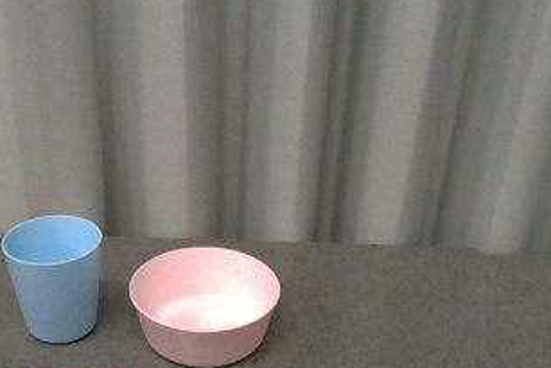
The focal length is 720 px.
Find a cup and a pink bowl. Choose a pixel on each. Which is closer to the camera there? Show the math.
Cup: pixel (61, 286), depth ≈ 54.0 cm
Pink bowl: pixel (205, 302), depth ≈ 62.0 cm
Compare the depths: 54.0 < 62.0
Answer: cup
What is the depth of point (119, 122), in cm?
69.3
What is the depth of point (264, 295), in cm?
58.1
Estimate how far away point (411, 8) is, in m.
0.614
